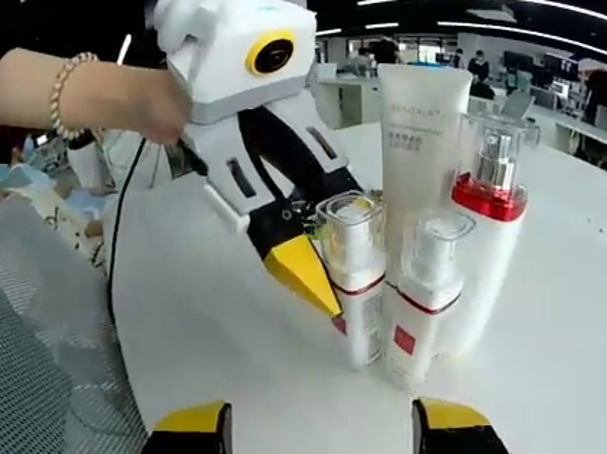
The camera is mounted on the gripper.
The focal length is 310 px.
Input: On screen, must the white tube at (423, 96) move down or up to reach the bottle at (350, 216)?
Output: Down.
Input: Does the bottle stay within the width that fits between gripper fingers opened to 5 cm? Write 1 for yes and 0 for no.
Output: 1
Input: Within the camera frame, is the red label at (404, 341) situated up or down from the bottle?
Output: Down.
